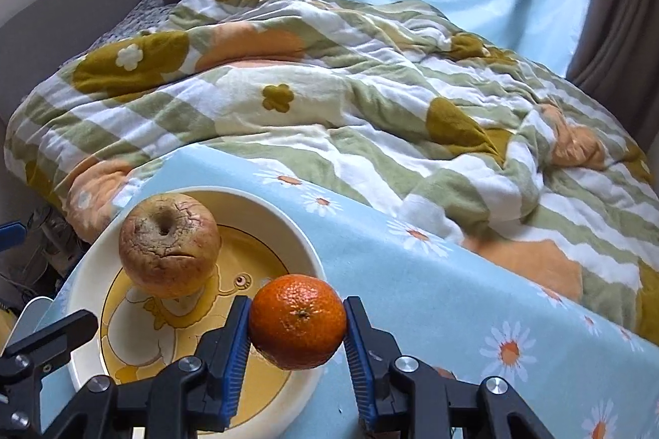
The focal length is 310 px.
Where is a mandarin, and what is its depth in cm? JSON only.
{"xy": [297, 321], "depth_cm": 9.4}
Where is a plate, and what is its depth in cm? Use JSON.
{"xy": [294, 232], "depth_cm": 20.0}
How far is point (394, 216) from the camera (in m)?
0.412
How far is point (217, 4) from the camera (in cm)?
72.4
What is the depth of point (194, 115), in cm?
57.7
